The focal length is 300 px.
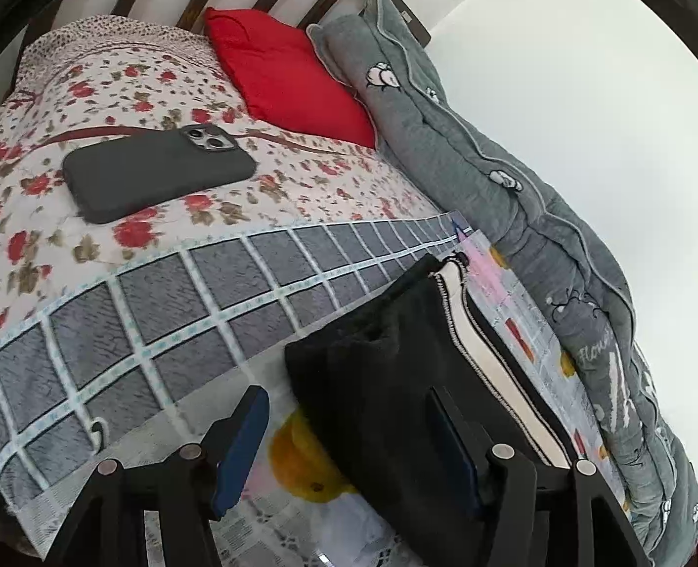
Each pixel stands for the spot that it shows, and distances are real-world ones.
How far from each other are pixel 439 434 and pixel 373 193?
0.32 meters

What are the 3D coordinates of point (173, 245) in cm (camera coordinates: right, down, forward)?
(-8.6, -2.0, 13.2)

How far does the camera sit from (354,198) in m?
0.31

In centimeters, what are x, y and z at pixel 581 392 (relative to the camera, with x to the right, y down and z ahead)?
(44.3, 19.3, 42.8)

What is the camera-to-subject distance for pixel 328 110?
407mm

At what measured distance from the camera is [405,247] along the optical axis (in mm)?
307

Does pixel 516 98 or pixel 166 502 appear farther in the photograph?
pixel 516 98

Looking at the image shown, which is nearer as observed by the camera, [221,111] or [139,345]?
[139,345]

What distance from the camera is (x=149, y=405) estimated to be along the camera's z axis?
0.294 ft

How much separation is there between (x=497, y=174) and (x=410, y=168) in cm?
16.4

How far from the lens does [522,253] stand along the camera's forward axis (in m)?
0.51

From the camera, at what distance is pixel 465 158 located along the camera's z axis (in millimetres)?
494

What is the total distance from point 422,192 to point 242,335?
45.9 centimetres

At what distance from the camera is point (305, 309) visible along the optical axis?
0.534 ft

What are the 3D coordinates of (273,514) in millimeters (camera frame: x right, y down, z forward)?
(-29, 86, 88)

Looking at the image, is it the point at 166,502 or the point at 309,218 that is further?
the point at 309,218

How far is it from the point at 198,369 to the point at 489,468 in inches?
4.30

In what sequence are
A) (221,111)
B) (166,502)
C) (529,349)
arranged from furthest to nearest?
(529,349) → (221,111) → (166,502)

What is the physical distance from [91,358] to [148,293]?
0.04 m

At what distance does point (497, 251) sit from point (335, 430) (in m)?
0.47

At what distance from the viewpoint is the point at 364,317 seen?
179 mm

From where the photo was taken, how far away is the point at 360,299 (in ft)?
0.66

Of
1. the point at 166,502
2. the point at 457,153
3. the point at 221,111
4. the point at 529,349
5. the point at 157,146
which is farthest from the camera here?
the point at 457,153
